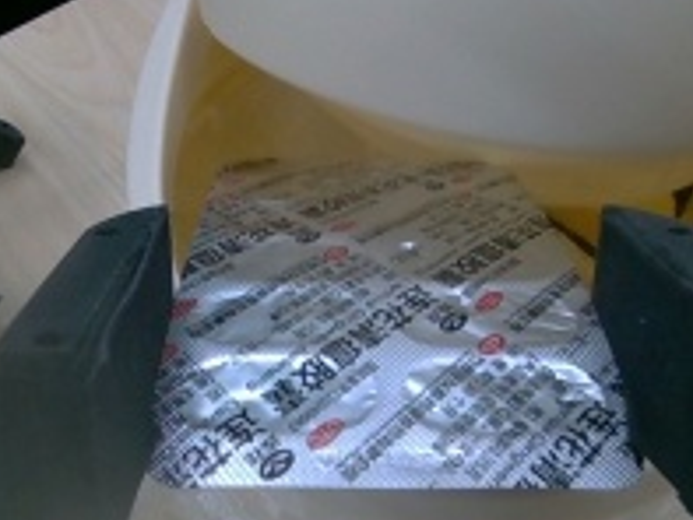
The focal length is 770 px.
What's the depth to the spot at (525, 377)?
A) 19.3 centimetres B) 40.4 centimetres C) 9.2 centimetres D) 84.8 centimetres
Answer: C) 9.2 centimetres
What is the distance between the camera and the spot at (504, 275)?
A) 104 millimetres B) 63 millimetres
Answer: A) 104 millimetres
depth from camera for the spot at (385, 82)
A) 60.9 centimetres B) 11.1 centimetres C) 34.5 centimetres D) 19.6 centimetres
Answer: B) 11.1 centimetres
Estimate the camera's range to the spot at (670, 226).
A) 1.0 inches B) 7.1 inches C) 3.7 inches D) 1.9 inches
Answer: C) 3.7 inches
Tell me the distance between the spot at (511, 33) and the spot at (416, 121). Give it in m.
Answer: 0.019 metres
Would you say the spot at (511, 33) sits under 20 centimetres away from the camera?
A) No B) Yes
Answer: B) Yes
